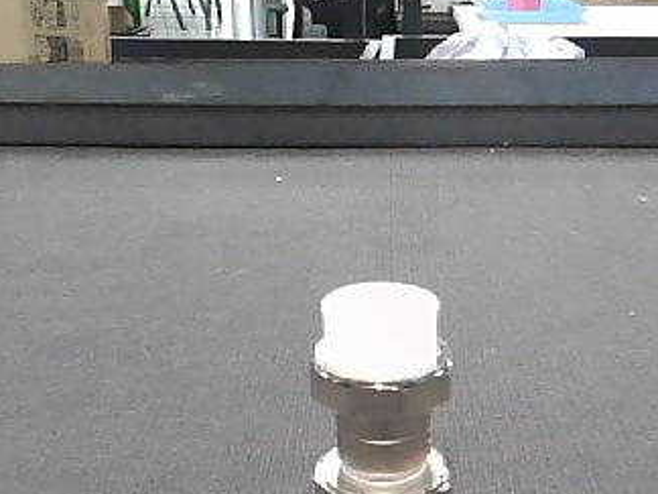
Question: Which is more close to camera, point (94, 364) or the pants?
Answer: No pants visible.

